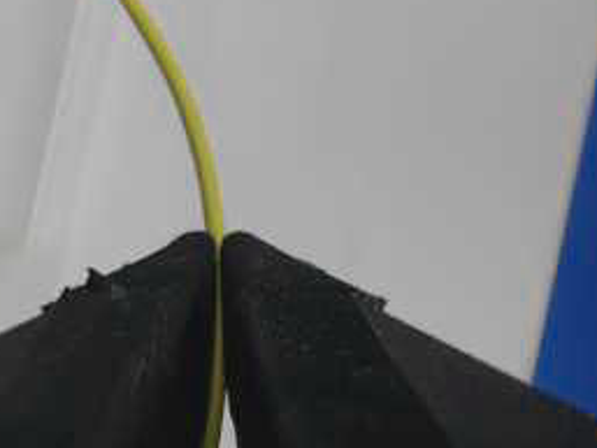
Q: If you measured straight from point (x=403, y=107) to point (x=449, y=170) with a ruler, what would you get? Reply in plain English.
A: Roughly 1.3cm.
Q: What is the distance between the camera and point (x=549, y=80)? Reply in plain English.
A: Its depth is about 25.4cm.
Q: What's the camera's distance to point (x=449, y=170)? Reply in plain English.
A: Depth: 25.1cm.
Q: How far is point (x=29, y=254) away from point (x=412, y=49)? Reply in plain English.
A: Straight line: 7.3cm.
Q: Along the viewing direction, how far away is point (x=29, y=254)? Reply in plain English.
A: I'd estimate 24.0cm.
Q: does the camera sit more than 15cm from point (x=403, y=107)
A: yes
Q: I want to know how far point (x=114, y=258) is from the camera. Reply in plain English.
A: It's about 24.4cm away.
